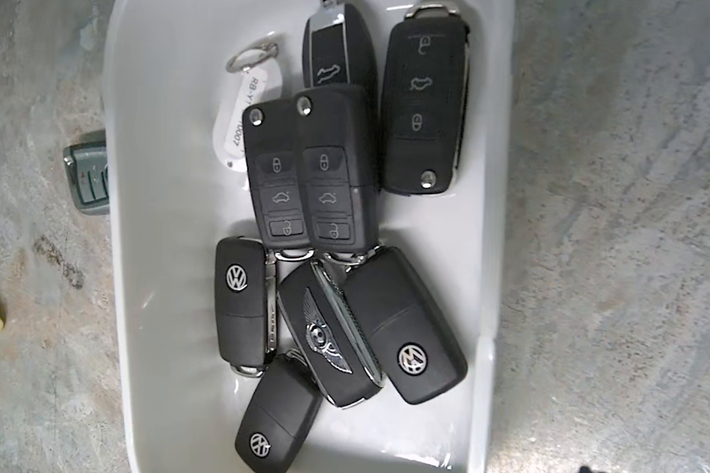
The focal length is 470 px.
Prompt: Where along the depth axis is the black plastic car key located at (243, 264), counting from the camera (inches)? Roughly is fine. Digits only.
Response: 9

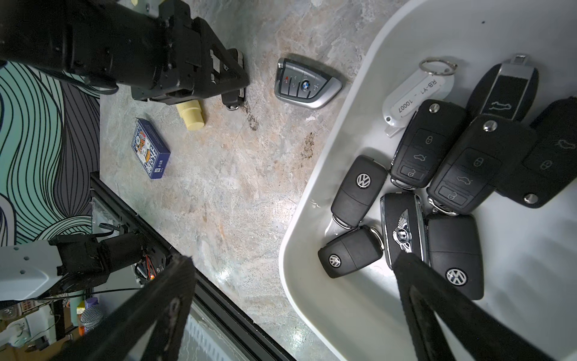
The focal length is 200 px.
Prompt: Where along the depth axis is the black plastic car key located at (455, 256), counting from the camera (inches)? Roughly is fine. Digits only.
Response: 6

